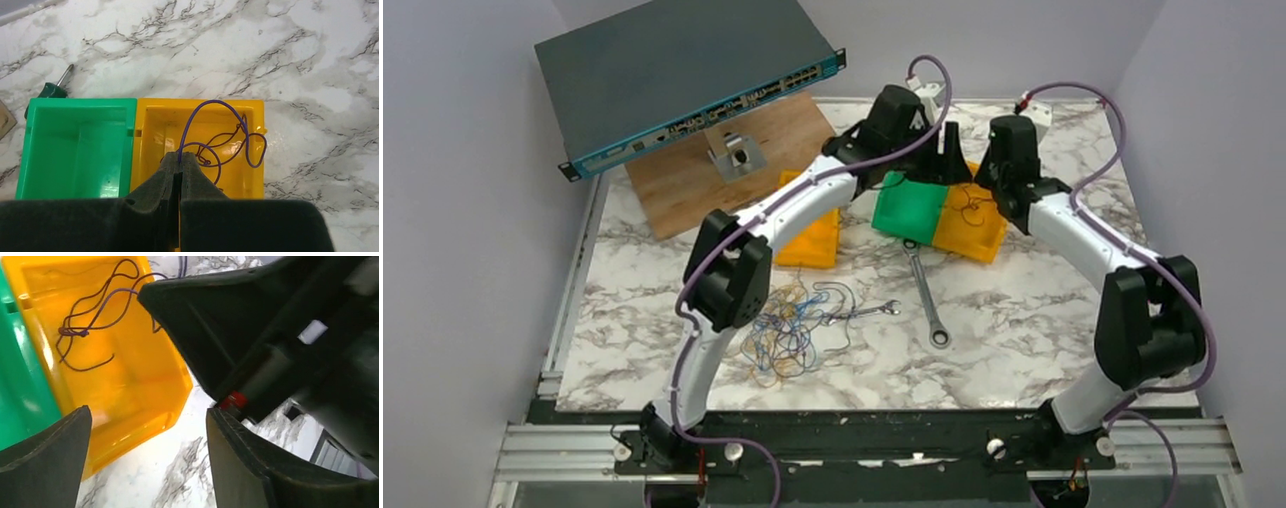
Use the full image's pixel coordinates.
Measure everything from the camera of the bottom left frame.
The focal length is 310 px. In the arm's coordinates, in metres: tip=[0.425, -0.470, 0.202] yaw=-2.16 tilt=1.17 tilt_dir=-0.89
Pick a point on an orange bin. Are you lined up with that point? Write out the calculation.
Orange bin: at (138, 373)
Spot straight below the gripper: (52, 427)
Offset right in the image ≈ 0.082 m
Offset up in the image ≈ 0.057 m
Image right, in the arm's axes = (cos(yaw), sin(yaw)) = (cos(-2.16), sin(-2.16)) = (-0.556, -0.831)
Image up, in the arm's axes = (-sin(yaw), cos(yaw)) = (0.831, -0.556)
Move = offset right × image right + offset up × image up = 0.082 × (-0.556, -0.831) + 0.057 × (0.831, -0.556) = (0.002, -0.100) m
Target = tip + move = (0.425, -0.470) + (0.002, -0.100) = (0.427, -0.570) m
Distance to move = √(0.002² + (-0.100)²) = 0.100 m
Lined up (within 0.02 m)? 0.100 ≥ 0.02, so no
